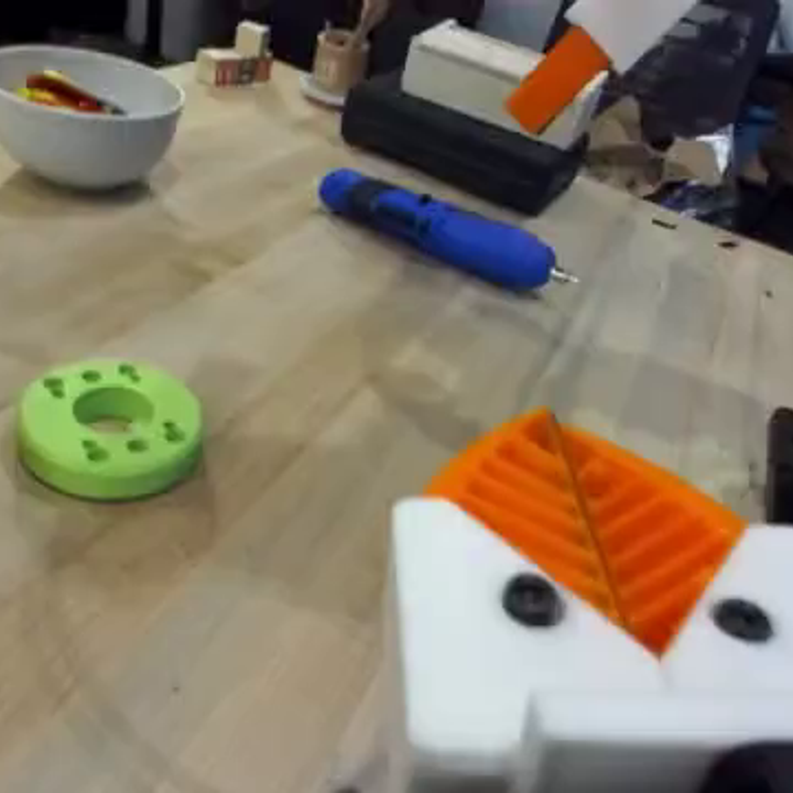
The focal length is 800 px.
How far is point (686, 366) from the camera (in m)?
0.610
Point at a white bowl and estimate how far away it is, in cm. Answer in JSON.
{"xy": [84, 150], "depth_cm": 57.1}
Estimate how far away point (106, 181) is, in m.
0.605
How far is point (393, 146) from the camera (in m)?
0.827
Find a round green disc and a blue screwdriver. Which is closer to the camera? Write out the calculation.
Round green disc: pixel (109, 415), depth ≈ 41.2 cm
Blue screwdriver: pixel (476, 243), depth ≈ 63.3 cm
Comparison: 41.2 < 63.3
Closer to the camera: round green disc
